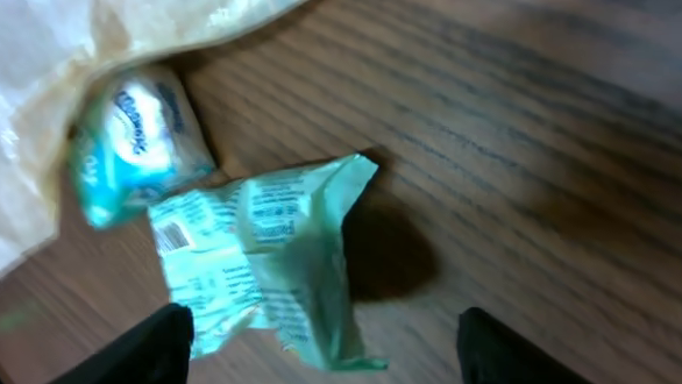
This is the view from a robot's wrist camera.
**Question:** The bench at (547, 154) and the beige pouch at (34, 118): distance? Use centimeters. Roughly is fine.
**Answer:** 19

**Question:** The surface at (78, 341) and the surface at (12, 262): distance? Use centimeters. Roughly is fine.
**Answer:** 14

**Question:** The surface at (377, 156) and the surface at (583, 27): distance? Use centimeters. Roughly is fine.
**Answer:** 7

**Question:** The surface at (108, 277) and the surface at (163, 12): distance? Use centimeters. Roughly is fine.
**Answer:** 18

